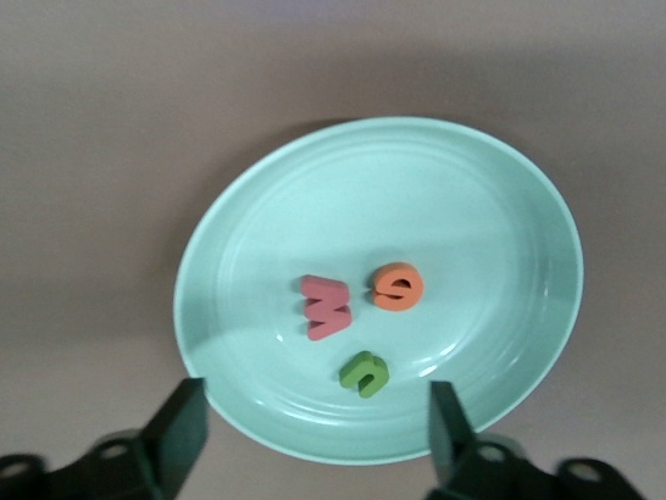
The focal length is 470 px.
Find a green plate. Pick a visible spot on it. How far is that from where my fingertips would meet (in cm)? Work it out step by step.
Where the fingertips would meet: pixel (320, 399), depth ~ 16.4 cm
Green plate: pixel (472, 215), depth ~ 23.3 cm
Ahead = object depth - fingertip depth = 23.3 - 16.4 = 6.9 cm
Right of the fingertips ~ 7.0 cm
Down from the fingertips ~ -6.6 cm
Straight-line distance = sqrt(ahead**2 + right**2 + down**2) = sqrt(6.9**2 + 7.0**2 + (-6.6)**2) = 11.8 cm
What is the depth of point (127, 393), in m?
0.262
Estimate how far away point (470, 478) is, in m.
0.101
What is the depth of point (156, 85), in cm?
19.8
